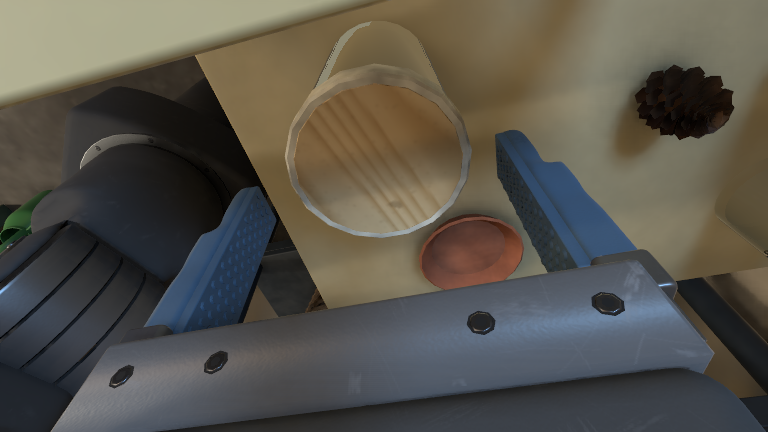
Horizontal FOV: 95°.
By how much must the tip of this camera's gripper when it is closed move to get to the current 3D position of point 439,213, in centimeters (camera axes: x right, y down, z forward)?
(3.1, 1.4, 2.2)

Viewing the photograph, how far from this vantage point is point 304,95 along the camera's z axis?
0.895 feet

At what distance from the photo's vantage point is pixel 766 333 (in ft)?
1.712

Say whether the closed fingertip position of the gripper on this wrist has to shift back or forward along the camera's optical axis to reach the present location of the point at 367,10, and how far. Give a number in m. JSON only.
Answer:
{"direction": "forward", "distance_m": 0.085}

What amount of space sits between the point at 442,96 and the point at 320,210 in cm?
7.7

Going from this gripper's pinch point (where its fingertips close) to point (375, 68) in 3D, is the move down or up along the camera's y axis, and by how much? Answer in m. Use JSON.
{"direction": "up", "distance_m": 0.042}

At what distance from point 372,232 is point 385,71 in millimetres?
79

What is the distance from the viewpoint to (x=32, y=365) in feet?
0.817

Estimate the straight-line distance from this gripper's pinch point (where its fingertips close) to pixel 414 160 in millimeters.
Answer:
19

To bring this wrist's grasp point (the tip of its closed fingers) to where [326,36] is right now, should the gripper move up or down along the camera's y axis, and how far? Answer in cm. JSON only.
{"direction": "up", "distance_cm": 11.0}

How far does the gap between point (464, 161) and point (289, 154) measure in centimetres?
7.7

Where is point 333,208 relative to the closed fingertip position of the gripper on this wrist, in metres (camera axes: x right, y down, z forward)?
(-0.022, 0.012, 0.019)

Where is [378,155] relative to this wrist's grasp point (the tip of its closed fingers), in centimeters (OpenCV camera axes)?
(0.1, -1.1, 0.2)

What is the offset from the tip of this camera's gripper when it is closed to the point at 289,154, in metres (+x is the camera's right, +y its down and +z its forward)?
(-0.038, -0.011, 0.001)

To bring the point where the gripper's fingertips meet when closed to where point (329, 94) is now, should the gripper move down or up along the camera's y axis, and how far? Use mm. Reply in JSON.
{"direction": "up", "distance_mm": 32}

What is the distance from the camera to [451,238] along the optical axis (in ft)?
1.167

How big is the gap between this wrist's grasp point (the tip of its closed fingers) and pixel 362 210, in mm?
25

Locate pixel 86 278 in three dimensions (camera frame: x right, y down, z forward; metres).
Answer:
(-0.228, 0.048, 0.272)

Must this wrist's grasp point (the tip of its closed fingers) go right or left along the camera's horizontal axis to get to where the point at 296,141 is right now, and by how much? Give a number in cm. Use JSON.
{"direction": "left", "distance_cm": 3.4}

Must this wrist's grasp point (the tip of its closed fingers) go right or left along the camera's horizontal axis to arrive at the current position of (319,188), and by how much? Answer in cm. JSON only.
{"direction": "left", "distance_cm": 2.7}
